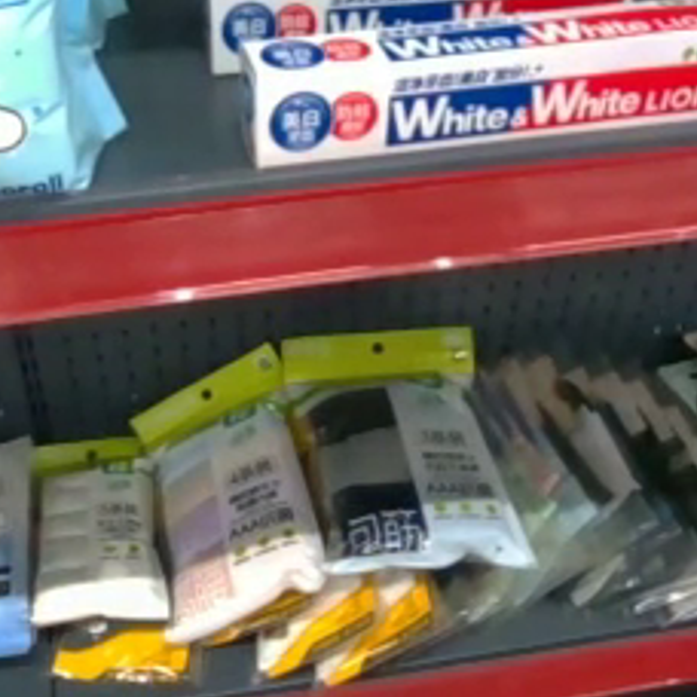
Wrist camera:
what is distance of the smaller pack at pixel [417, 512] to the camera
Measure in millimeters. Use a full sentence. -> From the viewpoint of this photo, the smaller pack at pixel [417, 512] is 675 millimeters away.
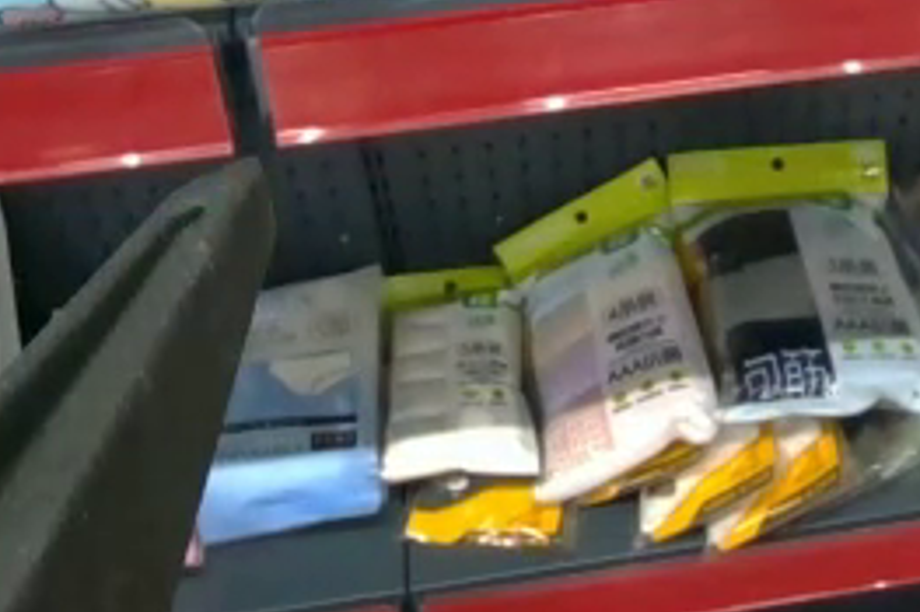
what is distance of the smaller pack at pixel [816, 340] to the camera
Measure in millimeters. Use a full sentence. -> From the viewpoint of this photo, the smaller pack at pixel [816, 340] is 680 millimeters away.
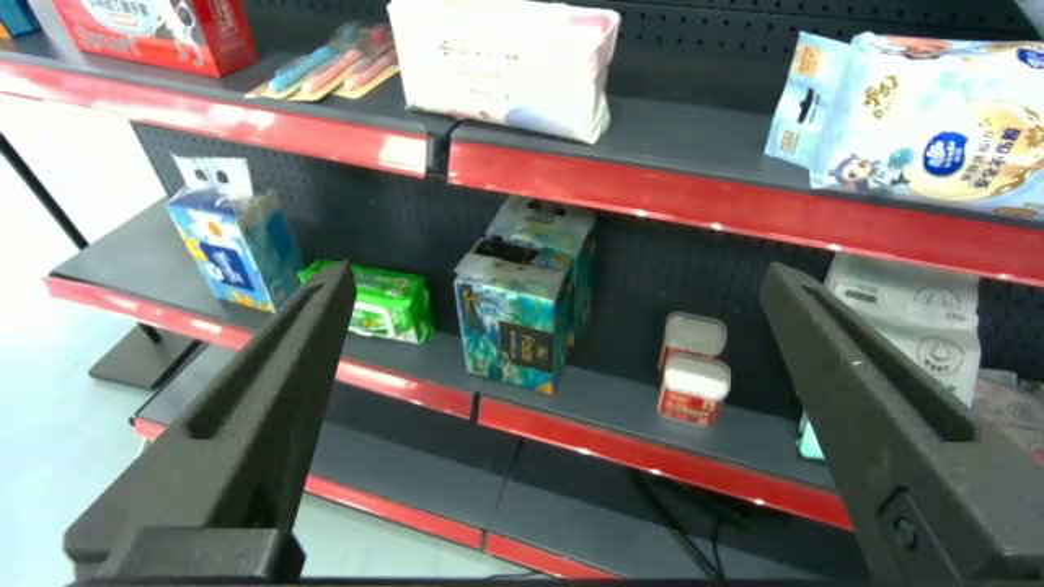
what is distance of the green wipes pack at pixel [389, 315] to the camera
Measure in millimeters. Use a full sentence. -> From the viewpoint of this photo, the green wipes pack at pixel [389, 315] is 757 millimeters away.
